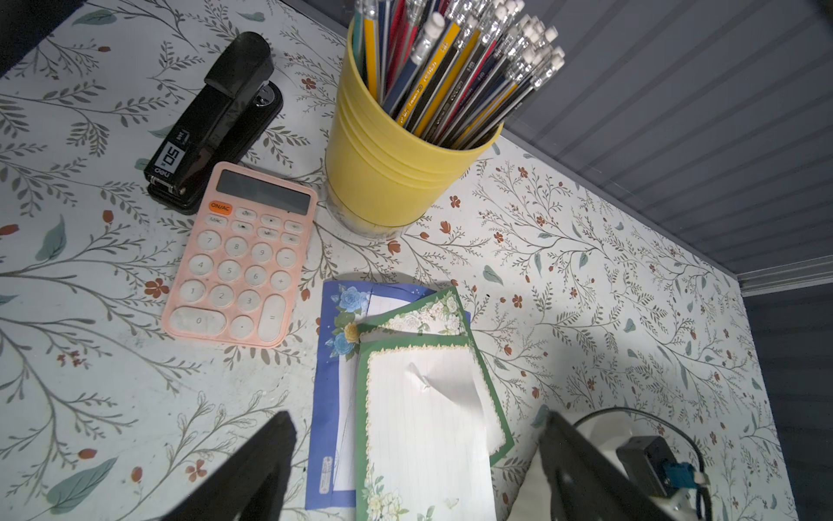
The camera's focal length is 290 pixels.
wondering how long the calculator is Answer: Probably 0.137 m.
From end to end, how long is the black stapler? Answer: 0.147 m end to end.
As seen in the photo, which lies farther from the camera: the stationery paper @ x=423, y=473 or the yellow pencil cup? Answer: Looks like the stationery paper.
